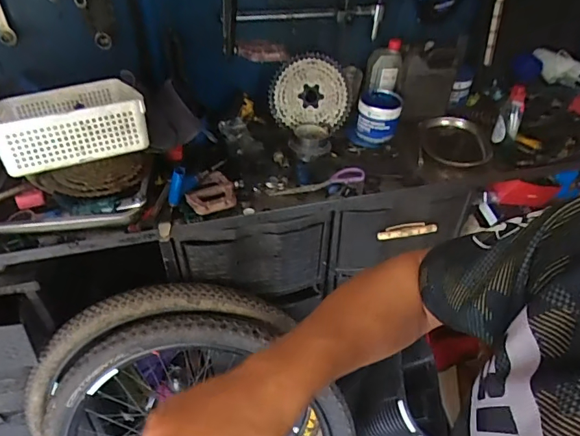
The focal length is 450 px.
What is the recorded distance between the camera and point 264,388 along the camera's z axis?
304 mm

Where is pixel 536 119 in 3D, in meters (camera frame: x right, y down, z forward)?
(0.597, -0.236, 1.125)

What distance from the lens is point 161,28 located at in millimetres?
1009

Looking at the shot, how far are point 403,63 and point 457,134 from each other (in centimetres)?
23.6

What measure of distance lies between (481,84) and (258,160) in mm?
654

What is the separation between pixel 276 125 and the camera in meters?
1.159

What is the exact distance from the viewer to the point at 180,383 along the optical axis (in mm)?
1347

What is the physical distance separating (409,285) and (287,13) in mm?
888

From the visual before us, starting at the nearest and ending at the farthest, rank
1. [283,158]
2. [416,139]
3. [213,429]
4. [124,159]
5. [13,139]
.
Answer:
[213,429] → [13,139] → [124,159] → [283,158] → [416,139]

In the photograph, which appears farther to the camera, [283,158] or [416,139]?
[416,139]

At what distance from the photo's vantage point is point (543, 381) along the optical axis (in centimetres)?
23.0

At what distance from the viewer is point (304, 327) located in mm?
373

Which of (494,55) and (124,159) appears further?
(494,55)

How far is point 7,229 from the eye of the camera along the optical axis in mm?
775

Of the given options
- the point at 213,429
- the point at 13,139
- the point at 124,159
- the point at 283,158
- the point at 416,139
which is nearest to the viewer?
the point at 213,429

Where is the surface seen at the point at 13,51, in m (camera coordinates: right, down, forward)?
(-0.587, -0.353, 0.958)

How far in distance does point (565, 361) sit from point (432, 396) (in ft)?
3.595

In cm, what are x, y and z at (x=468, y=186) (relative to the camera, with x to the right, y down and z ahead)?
(39.8, -7.0, 102.4)

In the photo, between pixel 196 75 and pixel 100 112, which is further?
pixel 196 75

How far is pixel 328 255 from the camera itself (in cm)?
106.4

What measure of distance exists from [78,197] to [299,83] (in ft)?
1.926

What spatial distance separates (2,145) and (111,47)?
418 millimetres

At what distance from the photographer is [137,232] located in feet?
2.812
